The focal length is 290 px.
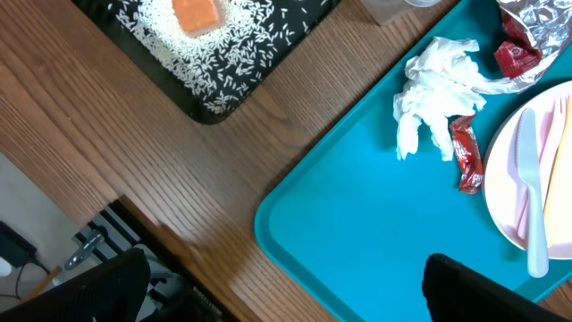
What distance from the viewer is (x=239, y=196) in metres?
0.32

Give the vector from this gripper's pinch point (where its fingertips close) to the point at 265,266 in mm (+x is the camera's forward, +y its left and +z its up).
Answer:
(242, 23, -89)

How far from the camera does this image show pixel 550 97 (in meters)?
0.28

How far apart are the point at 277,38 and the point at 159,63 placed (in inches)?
4.82

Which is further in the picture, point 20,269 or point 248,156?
point 20,269

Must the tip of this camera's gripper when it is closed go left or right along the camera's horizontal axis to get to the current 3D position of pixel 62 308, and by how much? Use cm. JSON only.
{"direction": "left", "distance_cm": 4.6}

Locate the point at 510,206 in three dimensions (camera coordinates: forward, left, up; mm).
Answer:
(308, -240, -48)

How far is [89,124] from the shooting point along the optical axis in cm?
30.9

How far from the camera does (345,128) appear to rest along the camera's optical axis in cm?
29.7

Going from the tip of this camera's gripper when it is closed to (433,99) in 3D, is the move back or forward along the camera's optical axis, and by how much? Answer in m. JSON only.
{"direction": "forward", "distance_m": 0.161}

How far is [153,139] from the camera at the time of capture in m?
0.31

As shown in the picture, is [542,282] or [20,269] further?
[20,269]

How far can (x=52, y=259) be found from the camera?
1.24 metres

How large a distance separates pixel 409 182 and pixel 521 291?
18.7cm

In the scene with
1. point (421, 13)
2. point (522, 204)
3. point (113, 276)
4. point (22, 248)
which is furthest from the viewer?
point (22, 248)

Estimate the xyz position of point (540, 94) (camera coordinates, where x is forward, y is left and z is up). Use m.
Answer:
(0.277, -0.245, 0.065)

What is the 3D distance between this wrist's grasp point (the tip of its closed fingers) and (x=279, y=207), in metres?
0.23

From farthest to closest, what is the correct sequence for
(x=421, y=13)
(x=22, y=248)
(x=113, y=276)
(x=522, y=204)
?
(x=22, y=248), (x=522, y=204), (x=421, y=13), (x=113, y=276)

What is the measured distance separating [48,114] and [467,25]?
17.38 inches

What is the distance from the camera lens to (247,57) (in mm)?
291

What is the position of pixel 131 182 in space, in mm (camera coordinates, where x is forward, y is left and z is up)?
(321, 172, -23)

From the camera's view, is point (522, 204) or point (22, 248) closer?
point (522, 204)

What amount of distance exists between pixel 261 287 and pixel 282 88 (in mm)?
230

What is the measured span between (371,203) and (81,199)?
1.063 ft

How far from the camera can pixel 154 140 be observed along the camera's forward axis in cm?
31.2

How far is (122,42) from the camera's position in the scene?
0.29 metres
